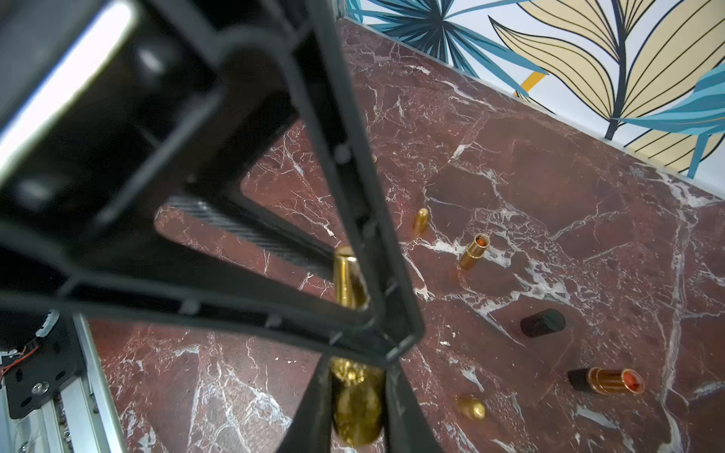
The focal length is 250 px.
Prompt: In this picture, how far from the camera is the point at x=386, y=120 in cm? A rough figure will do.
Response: 46cm.

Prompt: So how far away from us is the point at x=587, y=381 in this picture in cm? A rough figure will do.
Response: 24cm.

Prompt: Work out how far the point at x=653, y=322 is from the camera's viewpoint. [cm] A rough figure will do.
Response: 28cm.

